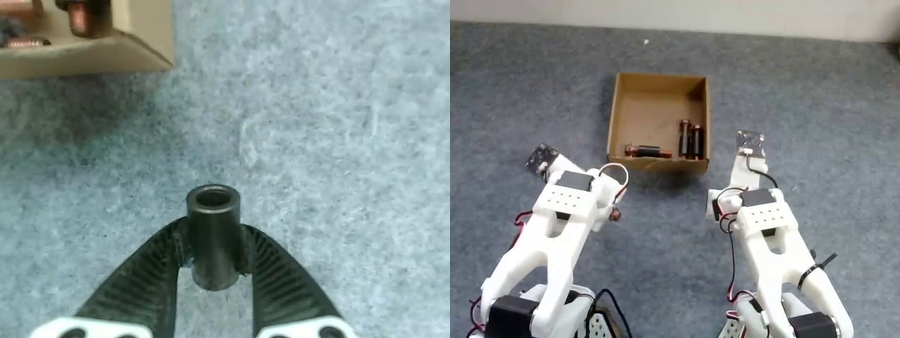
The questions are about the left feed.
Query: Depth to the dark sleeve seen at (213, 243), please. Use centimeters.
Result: 11.0 cm
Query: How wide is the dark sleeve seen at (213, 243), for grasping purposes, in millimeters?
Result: 20 mm
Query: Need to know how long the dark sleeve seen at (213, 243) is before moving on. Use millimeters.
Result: 39 mm
